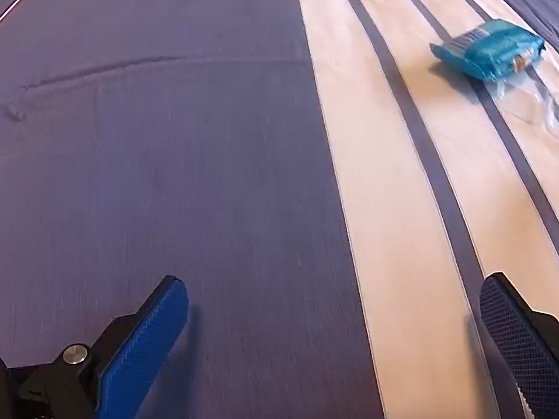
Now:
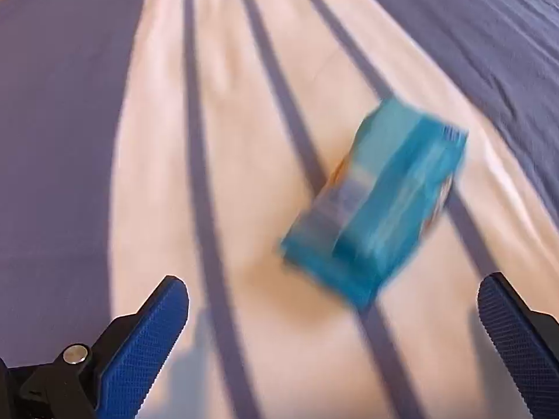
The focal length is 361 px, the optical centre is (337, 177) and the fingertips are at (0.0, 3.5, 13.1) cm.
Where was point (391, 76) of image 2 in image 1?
[488, 10]
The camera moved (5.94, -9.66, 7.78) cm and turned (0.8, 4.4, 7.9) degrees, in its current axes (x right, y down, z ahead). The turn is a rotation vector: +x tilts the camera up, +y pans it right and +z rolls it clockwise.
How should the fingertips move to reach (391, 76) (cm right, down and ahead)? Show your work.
Match in image 1: (488, 10)
Lens distortion: too large to triangulate
Estimated depth ≈ 20.7 cm
Right of the camera ≈ 3.2 cm
Down from the camera ≈ -6.0 cm
Offset = (right, down, depth) − fingertips = (3.2, -6.0, 20.7) − (0.0, 3.5, 13.1) = (3.2, -9.5, 7.6) cm
Between the fingers? no
